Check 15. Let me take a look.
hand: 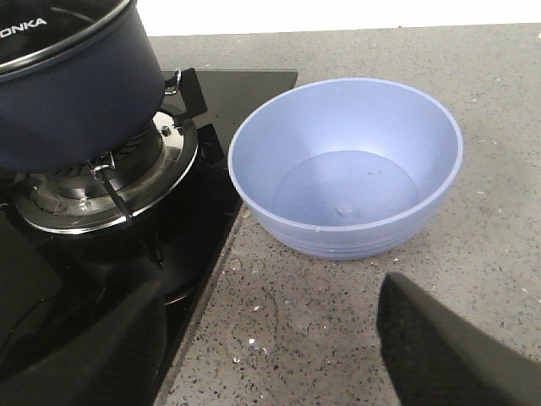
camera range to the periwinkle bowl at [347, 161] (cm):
33.6
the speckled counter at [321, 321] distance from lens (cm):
26.2
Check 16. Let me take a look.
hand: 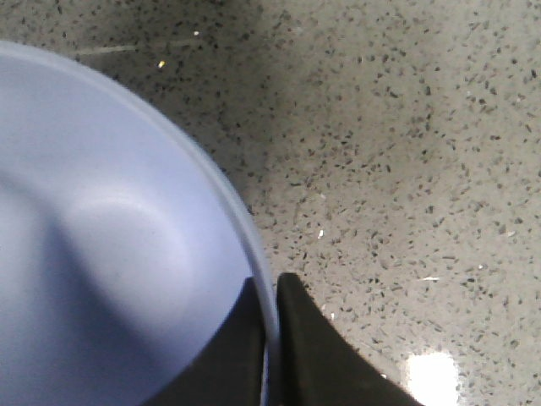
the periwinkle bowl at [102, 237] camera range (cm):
14.5
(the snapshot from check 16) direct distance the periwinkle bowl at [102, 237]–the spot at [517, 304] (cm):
15.9
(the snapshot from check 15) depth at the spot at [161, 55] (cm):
56.5
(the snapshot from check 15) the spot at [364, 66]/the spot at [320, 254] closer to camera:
spot at [320, 254]
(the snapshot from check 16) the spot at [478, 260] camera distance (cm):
16.4
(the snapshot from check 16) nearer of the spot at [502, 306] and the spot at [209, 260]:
spot at [209, 260]
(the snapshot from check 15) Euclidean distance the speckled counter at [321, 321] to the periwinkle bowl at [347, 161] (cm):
13.3
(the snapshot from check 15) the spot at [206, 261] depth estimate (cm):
30.7
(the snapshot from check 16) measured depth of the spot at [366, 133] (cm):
16.6
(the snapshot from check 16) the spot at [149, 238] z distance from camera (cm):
14.3
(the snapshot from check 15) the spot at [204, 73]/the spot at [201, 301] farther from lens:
spot at [204, 73]
